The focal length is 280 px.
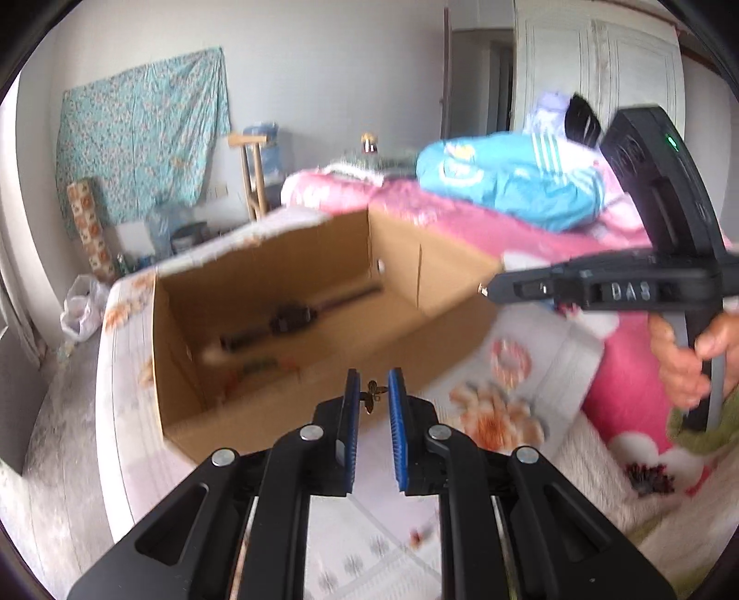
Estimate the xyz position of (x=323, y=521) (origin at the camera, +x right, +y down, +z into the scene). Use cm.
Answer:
(-3.6, 16.1, 17.3)

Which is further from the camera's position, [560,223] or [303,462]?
[560,223]

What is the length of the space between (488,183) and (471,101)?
3.062m

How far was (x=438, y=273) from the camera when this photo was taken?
321 mm

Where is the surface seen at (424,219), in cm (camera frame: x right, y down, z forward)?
(11.1, -18.6, 54.9)

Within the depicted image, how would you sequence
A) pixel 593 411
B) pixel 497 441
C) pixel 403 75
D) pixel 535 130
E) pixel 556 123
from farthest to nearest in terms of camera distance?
pixel 403 75
pixel 535 130
pixel 556 123
pixel 593 411
pixel 497 441

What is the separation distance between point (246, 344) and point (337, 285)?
0.159 meters

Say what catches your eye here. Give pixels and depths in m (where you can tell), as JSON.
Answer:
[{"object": "white plastic bag", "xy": [83, 305]}, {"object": "black watch", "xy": [291, 319], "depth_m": 0.339}, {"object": "small bronze butterfly-like ornament", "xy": [372, 395]}, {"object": "open cardboard box", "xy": [259, 429], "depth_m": 0.150}, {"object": "turquoise jacket", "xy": [508, 185], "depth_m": 0.598}]

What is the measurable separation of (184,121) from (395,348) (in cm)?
209.5

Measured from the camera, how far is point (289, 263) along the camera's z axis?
351 millimetres

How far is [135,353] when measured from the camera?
1.001 feet

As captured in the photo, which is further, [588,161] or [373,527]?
[588,161]

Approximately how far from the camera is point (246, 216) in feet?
6.333

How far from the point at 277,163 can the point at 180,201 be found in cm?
73.6

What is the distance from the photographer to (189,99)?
118.9cm

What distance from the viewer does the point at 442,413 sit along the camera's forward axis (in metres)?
0.251

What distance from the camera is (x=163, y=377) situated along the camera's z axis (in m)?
0.157

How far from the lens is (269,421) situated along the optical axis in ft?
0.498
